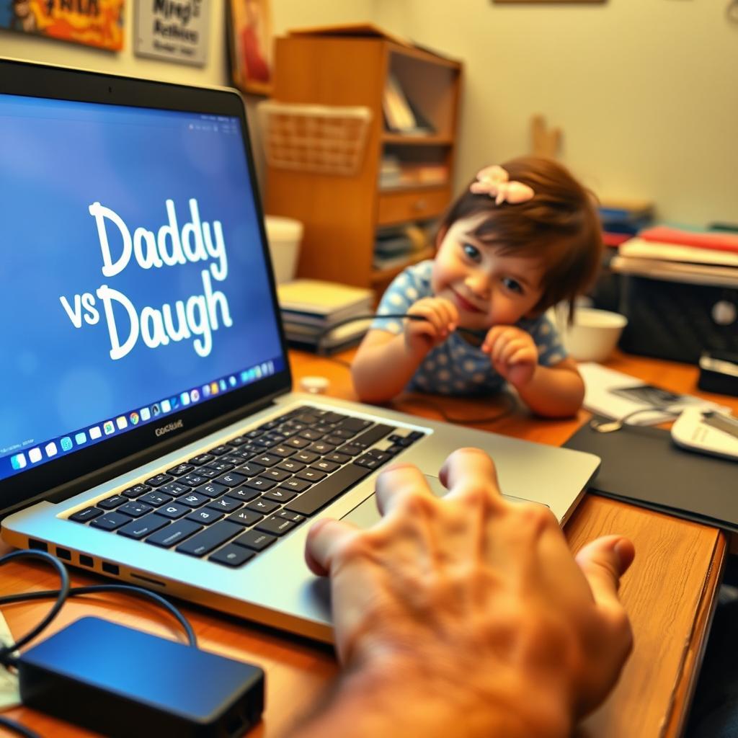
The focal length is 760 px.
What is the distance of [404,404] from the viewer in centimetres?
97

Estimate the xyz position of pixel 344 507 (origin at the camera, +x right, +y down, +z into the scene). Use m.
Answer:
(-0.02, 0.10, 0.57)

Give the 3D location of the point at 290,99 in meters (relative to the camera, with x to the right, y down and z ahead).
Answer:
(-0.16, -0.55, 1.55)

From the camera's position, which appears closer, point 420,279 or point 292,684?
point 292,684

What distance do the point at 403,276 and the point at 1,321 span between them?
60 cm

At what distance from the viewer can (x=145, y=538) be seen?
0.50 metres

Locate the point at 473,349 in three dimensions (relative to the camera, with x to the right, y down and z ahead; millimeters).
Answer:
(139, -26, 1009)

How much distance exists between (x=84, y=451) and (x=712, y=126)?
67.7 inches

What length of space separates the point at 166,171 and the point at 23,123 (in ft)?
0.50

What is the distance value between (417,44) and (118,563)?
1.85m

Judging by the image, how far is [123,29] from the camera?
1162 mm

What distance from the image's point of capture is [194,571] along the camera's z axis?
467 millimetres

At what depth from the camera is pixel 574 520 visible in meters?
0.65

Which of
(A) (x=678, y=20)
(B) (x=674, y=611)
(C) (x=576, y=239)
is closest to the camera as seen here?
(B) (x=674, y=611)

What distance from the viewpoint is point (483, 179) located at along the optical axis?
93 centimetres

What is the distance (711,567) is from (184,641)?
41 cm

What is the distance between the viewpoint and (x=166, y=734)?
343 mm

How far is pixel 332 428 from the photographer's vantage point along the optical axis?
74 cm

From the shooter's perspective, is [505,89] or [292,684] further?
[505,89]

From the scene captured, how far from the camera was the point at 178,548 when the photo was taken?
49 cm

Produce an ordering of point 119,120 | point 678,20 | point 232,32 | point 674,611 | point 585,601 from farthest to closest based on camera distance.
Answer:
point 678,20, point 232,32, point 119,120, point 674,611, point 585,601

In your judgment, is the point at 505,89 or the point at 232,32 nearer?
the point at 232,32

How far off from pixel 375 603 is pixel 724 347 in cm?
104
